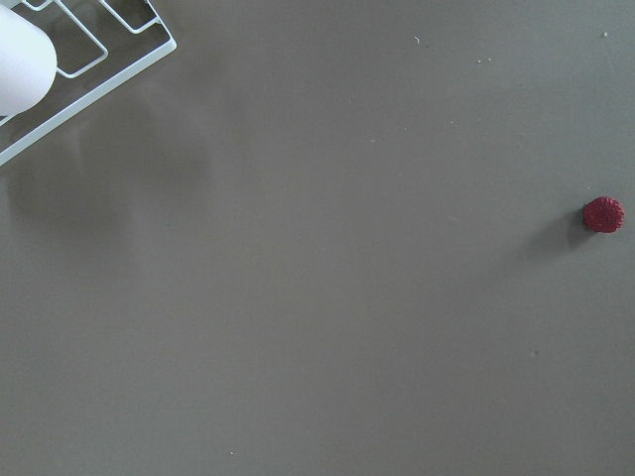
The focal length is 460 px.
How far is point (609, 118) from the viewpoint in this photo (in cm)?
42.0

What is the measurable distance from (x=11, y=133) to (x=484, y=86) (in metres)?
0.44

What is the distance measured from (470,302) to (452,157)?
132 millimetres

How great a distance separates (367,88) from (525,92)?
5.70 inches

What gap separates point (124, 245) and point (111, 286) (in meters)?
0.04

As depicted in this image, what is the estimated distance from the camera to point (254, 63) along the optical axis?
431mm

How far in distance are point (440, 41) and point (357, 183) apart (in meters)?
0.16

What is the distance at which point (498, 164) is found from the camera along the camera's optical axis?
0.42 metres

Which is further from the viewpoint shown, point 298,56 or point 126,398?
point 298,56

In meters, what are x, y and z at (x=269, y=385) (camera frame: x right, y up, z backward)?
(-0.042, -0.126, -0.402)

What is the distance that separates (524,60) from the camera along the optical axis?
427 millimetres

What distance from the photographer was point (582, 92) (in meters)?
0.42

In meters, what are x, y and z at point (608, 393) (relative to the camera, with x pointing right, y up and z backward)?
(0.251, -0.132, -0.397)

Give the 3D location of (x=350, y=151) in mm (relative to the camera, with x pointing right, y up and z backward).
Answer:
(30, 82, -421)

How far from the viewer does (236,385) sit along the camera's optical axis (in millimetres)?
402

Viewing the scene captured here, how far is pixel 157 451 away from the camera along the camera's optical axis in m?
0.40

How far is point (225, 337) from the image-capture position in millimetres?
406

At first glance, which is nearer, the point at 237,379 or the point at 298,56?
the point at 237,379

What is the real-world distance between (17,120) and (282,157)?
9.83 inches

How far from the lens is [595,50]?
0.43m
